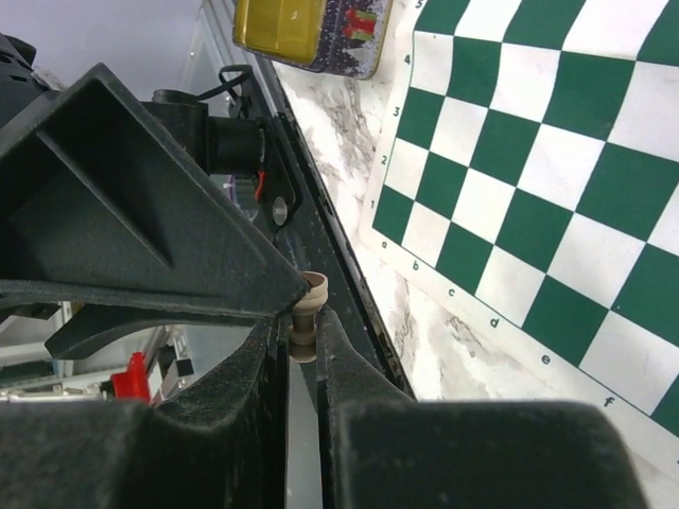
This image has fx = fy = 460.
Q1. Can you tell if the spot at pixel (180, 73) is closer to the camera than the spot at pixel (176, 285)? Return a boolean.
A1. false

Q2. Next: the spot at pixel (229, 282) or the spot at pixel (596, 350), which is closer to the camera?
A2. the spot at pixel (229, 282)

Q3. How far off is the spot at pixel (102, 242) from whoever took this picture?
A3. 12.2 centimeters

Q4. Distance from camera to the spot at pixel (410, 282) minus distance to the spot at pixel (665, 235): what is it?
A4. 13.9 centimeters

